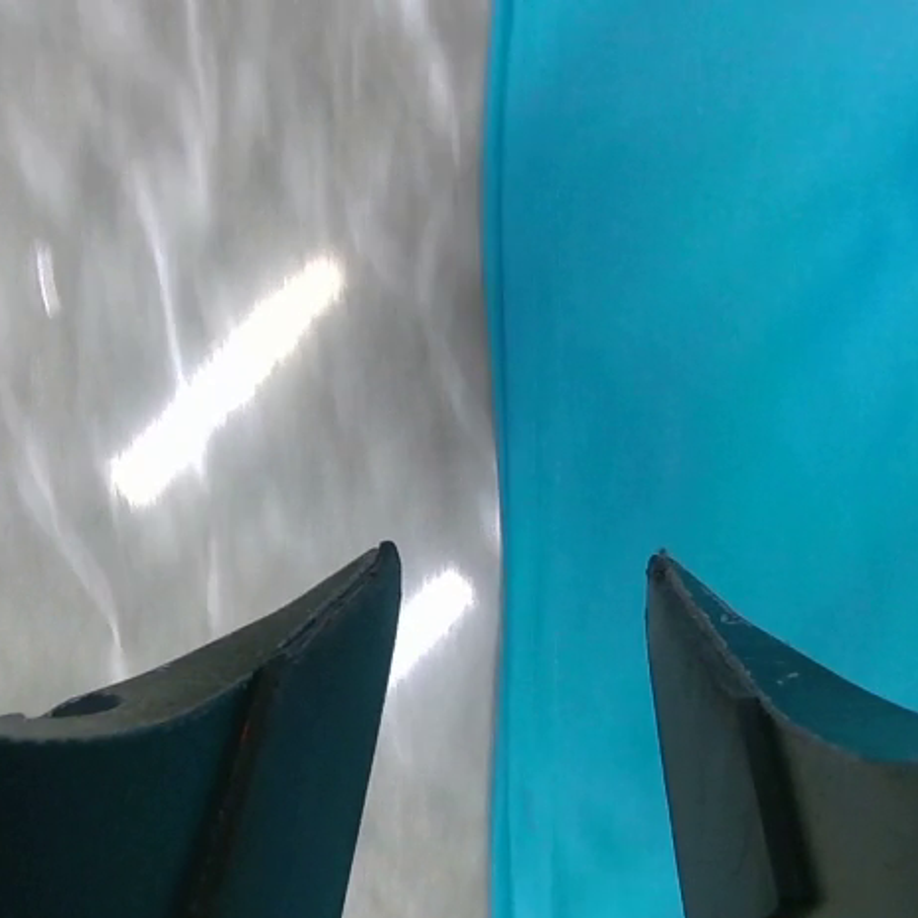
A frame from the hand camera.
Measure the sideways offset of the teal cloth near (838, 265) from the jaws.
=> Right 9.6 cm.
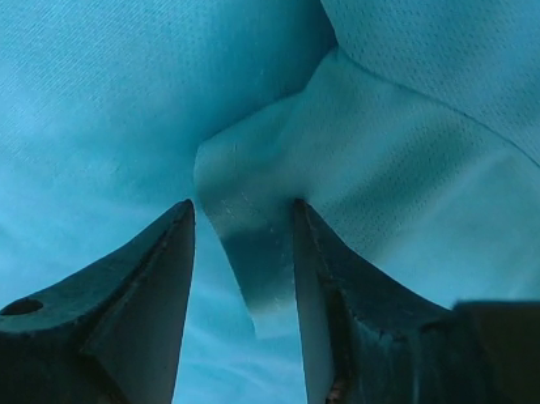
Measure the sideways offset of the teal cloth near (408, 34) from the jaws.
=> Right 3.9 cm.
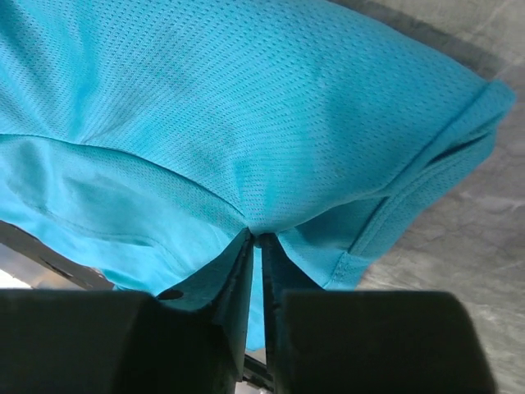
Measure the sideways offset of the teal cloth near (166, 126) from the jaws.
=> Left 3.5 cm.
